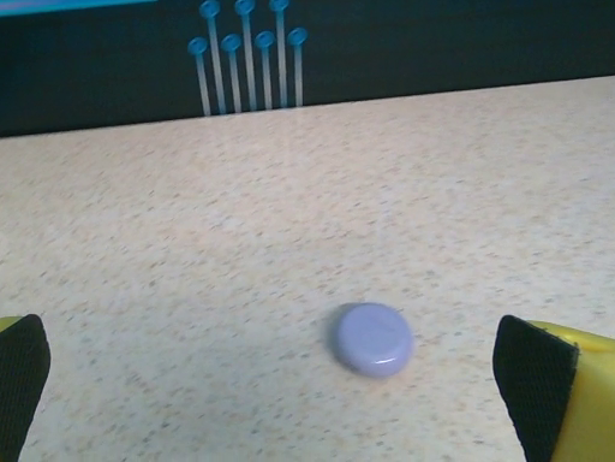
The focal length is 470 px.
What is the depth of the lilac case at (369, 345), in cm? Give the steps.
Physical size ~ 4.6 cm
Edge pixels: (366, 375), (375, 303)
Size in pixels = sqrt((375 - 366)**2 + (375 - 303)**2) = 73 px
Distance from the camera = focal length * physical size / size in pixels = 470 * 4.6 / 73 = 29.6 cm
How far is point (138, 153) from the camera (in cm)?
50.6
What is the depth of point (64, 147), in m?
0.53
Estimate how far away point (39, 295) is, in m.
0.36
